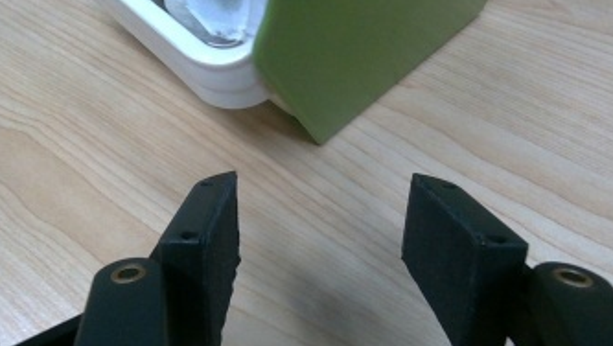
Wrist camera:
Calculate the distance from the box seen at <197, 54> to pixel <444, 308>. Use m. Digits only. 0.089
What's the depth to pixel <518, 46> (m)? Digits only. 0.201
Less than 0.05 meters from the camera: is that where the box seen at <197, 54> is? nope
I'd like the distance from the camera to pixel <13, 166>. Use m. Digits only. 0.158
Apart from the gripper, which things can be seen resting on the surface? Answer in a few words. White container with crumpled contents, green flat-sided object
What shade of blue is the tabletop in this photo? The tabletop isn't blue; it is light brown with a wood grain.
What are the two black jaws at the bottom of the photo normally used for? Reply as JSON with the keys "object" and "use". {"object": "black gripper jaws", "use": "grasping and holding things"}
